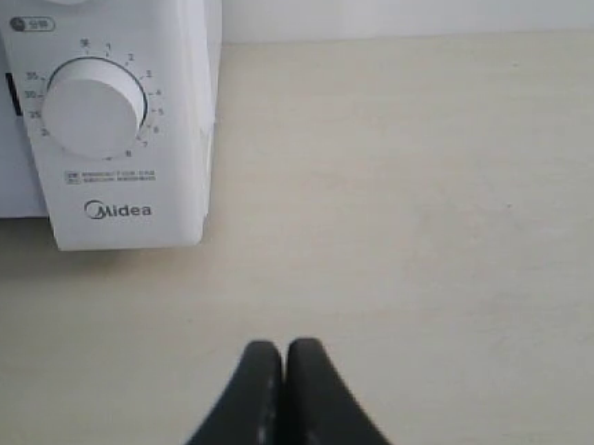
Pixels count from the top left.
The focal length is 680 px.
The control panel near (126, 112) lies at roughly 0.31 m from the camera.
The range from the camera to pixel (146, 88) is 0.32 m.
Pixel (203, 327) sits 0.36 m from the camera.
The control panel near (126, 112) and pixel (215, 174) are 0.16 m apart.
